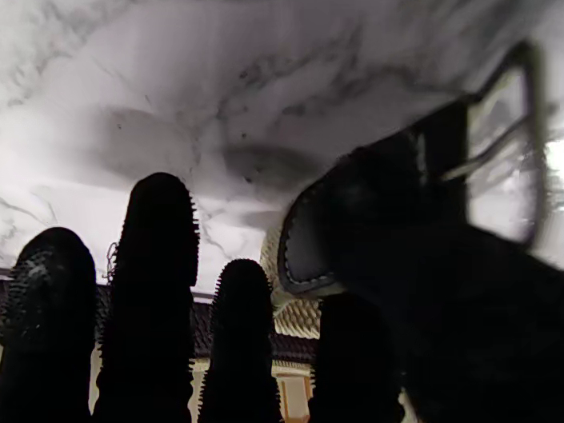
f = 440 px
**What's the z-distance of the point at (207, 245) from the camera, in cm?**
around 18.5 centimetres

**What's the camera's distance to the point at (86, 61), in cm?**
around 8.3 centimetres

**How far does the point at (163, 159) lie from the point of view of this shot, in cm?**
around 11.9 centimetres

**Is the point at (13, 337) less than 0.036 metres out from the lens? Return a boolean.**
false

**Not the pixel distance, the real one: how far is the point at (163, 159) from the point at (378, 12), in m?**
around 0.066 metres

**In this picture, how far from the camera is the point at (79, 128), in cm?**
around 10.3 centimetres

